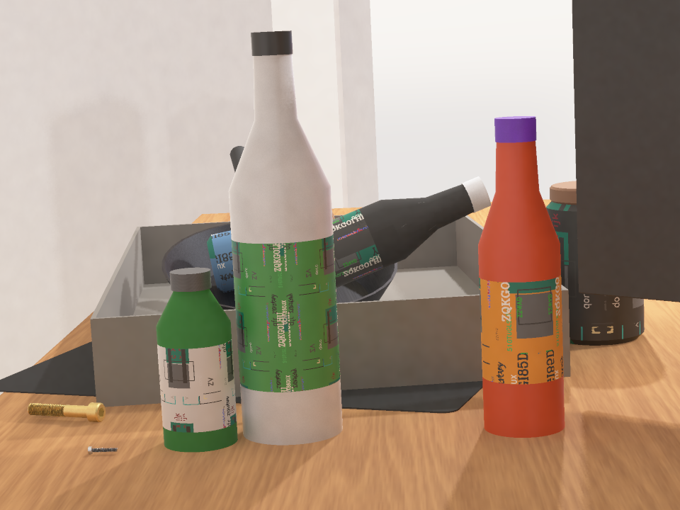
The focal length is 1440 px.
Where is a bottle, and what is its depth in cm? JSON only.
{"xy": [195, 366], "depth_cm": 104.3}
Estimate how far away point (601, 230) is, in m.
1.166
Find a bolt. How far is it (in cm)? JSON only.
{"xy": [101, 450], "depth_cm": 105.9}
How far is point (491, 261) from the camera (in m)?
1.040
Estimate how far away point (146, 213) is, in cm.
497.1
